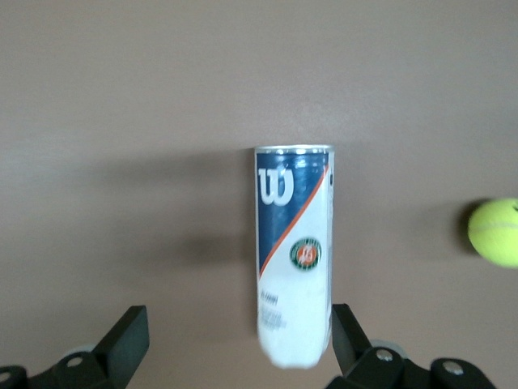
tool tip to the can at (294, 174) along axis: 110 mm.
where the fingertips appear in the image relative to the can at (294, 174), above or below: Below.
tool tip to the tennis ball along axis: 137 mm.
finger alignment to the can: 40 mm right and 65 mm up.
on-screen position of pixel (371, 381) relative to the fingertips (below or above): Below.
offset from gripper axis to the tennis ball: 238 mm right and 18 mm up.
